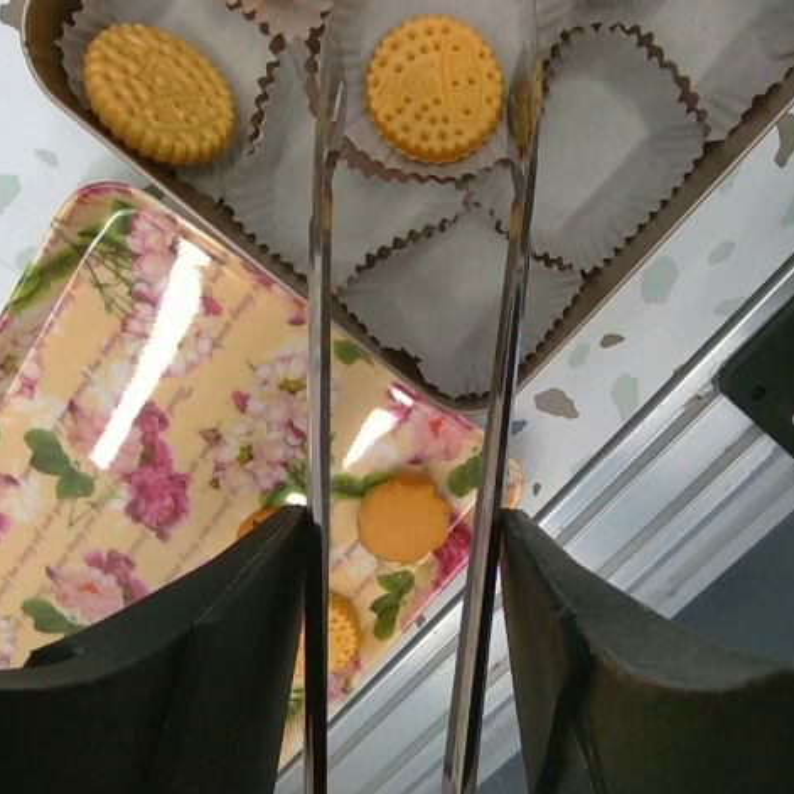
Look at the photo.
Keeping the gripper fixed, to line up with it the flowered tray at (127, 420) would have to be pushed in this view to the right.
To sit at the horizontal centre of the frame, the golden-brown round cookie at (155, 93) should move right.
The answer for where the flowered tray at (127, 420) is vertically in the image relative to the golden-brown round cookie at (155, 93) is down.
